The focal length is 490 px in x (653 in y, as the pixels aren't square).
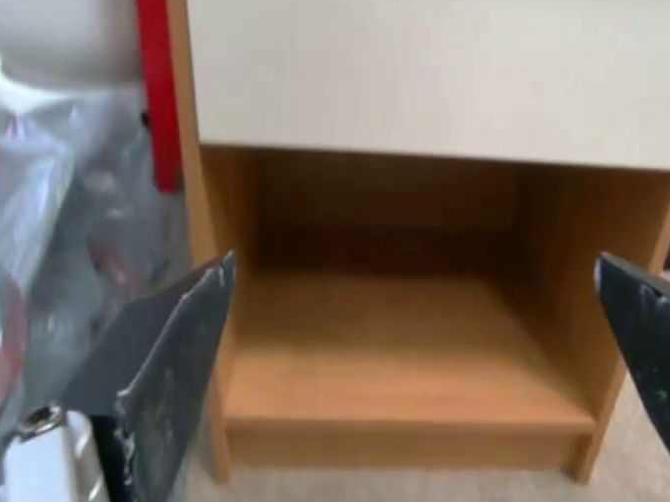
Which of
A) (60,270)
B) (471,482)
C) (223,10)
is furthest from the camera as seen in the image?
(60,270)

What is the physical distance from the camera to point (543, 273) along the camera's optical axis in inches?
23.63

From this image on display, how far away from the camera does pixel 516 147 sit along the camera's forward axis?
353 millimetres

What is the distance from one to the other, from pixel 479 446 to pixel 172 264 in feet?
1.572

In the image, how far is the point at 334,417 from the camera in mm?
465

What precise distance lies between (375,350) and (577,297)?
22.7 centimetres

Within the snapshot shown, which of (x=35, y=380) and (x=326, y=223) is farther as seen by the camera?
(x=326, y=223)

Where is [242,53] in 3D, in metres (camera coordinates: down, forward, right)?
(-0.097, 0.324, -0.060)

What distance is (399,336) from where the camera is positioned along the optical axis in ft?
1.794

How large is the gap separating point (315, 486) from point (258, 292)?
0.626ft

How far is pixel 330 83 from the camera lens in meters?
0.332

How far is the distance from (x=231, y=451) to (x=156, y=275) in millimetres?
293

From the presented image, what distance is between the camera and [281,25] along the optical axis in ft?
1.036

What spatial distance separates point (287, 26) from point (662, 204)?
314 millimetres

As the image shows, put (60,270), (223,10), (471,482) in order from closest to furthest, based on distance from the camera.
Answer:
(223,10), (471,482), (60,270)

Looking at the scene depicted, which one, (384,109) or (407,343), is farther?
(407,343)

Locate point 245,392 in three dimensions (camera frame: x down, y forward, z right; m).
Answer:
(0.105, 0.481, -0.088)

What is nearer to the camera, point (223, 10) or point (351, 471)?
point (223, 10)

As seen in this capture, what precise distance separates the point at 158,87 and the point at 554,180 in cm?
62.9

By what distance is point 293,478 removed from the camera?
0.490 meters

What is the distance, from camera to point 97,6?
870 millimetres

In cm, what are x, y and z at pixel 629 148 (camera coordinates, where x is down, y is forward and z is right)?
(-5.9, 35.2, 22.4)

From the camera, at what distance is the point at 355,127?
34.6 cm
